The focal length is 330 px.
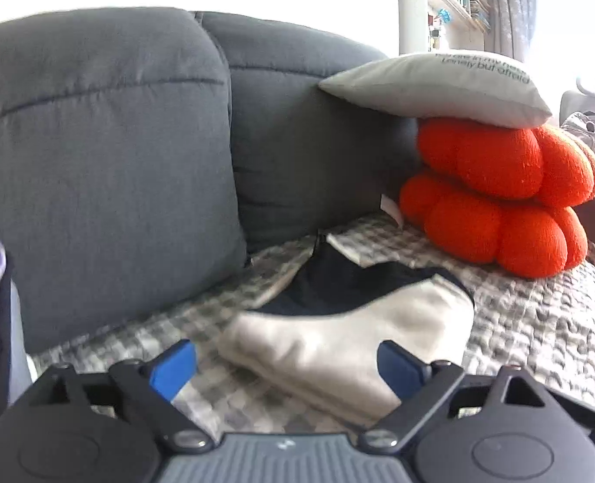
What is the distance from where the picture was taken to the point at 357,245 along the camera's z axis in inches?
18.23

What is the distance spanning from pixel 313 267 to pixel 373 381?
146 millimetres

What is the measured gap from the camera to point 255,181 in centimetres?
47.9

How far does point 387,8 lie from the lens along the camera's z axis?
992mm

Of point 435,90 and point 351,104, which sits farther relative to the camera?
point 351,104

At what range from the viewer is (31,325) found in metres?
0.238

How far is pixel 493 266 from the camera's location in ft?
1.417

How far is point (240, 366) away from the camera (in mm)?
273

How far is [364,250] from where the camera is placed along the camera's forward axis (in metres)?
0.450

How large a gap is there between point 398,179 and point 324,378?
49.4 cm

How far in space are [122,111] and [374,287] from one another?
33.8 cm

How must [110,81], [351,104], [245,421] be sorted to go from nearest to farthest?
[245,421]
[110,81]
[351,104]

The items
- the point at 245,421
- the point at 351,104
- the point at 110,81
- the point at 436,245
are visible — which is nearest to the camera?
the point at 245,421

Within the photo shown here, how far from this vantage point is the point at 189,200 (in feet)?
1.180

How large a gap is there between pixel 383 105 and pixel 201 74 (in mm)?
301

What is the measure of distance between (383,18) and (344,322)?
120.7 centimetres

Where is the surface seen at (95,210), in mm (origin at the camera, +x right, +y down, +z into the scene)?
(-205, -35, 285)

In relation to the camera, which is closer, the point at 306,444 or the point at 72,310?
the point at 306,444

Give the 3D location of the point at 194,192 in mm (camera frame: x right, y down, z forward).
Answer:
(-120, -59, 367)

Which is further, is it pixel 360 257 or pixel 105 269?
pixel 360 257

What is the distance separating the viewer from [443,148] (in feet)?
1.535

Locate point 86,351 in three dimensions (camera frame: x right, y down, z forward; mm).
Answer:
(-214, 108, 267)

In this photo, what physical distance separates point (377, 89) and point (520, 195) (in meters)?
0.279
